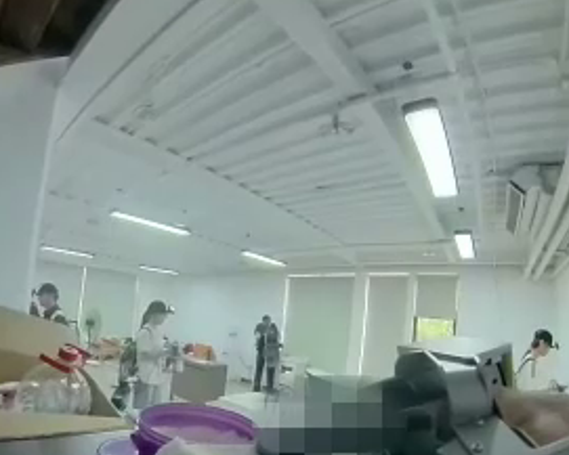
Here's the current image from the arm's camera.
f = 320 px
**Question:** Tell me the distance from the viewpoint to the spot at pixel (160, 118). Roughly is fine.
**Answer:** 2.4 metres

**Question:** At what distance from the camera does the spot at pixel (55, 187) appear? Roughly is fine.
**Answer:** 3.2 metres

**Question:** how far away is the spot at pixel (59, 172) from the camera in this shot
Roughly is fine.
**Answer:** 2.9 metres

